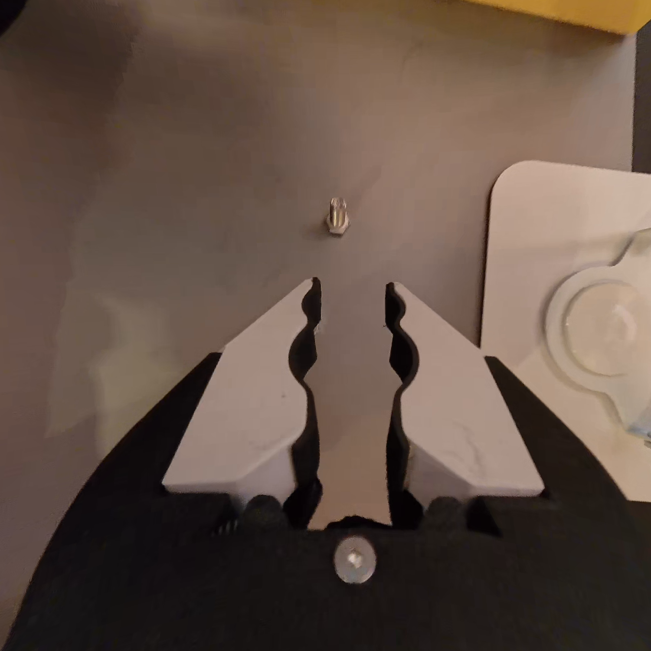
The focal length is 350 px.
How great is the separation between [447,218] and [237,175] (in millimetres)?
149

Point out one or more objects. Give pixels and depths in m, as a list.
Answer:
- small silver bolt [336, 216]: 0.219 m

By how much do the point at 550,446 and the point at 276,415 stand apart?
57 mm

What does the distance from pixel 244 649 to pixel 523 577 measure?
3.7cm

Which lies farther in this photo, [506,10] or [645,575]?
[506,10]

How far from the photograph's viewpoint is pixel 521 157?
0.24 meters

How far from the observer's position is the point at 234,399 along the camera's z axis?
0.271 feet

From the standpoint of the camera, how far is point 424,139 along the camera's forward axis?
0.24 m

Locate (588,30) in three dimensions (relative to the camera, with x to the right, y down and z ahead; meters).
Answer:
(0.195, -0.219, 0.239)

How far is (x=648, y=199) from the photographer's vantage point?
22.9 cm

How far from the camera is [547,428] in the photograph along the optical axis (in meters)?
0.07

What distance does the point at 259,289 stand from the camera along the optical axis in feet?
0.79

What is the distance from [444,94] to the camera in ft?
0.79

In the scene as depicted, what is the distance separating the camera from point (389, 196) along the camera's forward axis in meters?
0.24

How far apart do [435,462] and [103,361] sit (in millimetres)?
239

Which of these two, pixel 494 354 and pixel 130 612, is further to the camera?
pixel 494 354

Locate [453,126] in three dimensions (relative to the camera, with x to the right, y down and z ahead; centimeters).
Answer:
(9.3, -14.2, 24.0)
